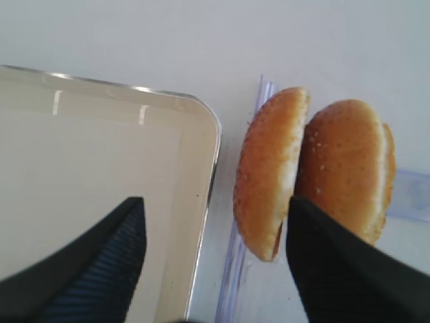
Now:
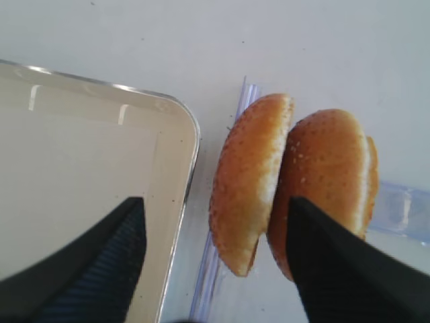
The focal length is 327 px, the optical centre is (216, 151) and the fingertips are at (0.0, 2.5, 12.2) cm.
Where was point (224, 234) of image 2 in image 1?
[249, 220]
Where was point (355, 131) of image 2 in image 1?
[370, 119]
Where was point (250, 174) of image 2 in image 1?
[271, 162]
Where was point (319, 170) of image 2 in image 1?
[337, 157]
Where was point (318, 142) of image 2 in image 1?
[335, 131]
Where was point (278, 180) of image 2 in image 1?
[298, 166]
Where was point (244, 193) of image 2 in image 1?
[266, 180]
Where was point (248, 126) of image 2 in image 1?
[267, 118]
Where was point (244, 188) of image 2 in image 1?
[266, 175]
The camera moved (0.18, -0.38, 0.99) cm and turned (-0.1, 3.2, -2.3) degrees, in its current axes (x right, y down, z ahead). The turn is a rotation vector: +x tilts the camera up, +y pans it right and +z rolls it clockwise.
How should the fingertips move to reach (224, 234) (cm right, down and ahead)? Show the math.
Same point in image 1: (249, 220)
Lens distortion: small
Without the rotation = (249, 220) rotated by (0.1, -3.2, 2.3) degrees = (228, 220)
Disparity in y = 220 - 234 = -14 px
Pixels from centre = 220 - 151 = 69 px
Depth = (focal length × move down - pixels from centre × move ahead) / disparity = (327 × (-0.38) - 69 × 0.99) / (-14) = (-124.26 - 68.31) / (-14) = -192.57 / (-14) = 13.8 cm
Right of the camera = (x - centre x) × depth / focal length = (224 - 216) × 13.8 / 327 = 0.3 cm
Down from the camera = (y - centre y) × depth / focal length = (234 - 151) × 13.8 / 327 = 3.5 cm
From the fingertips = (right, down, depth) - fingertips = (0.3, 3.5, 13.8) - (0.0, 2.5, 12.2) = (0.3, 1.0, 1.6) cm
Is that point where the fingertips would close? maybe
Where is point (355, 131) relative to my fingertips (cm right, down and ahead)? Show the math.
Same point in image 1: (370, 119)
Lens distortion: small
Without the rotation = (370, 119) rotated by (0.1, -3.2, 2.3) degrees = (349, 125)
Disparity in x = 349 - 355 = -6 px, too small to triangulate
Depth by eye ≈ 14.9 cm
Right of the camera = (x - centre x) × depth / focal length = (355 - 216) × 14.9 / 327 = 6.3 cm
Down from the camera = (y - centre y) × depth / focal length = (131 - 151) × 14.9 / 327 = -0.9 cm
From the fingertips = (right, down, depth) - fingertips = (6.3, -0.9, 14.9) - (0.0, 2.5, 12.2) = (6.3, -3.4, 2.7) cm
Is that point where the fingertips would close? no
